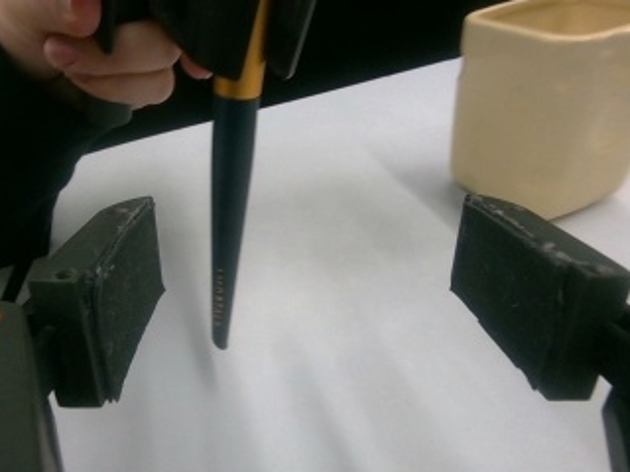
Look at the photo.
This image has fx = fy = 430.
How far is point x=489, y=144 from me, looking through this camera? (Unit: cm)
Approximately 26.1 cm.
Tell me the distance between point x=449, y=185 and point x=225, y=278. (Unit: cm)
They're about 22.1 cm apart.
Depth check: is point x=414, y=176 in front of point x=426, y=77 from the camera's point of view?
yes
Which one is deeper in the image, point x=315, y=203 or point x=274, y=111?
Looks like point x=274, y=111.
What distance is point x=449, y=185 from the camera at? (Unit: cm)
Its depth is about 31.8 cm.
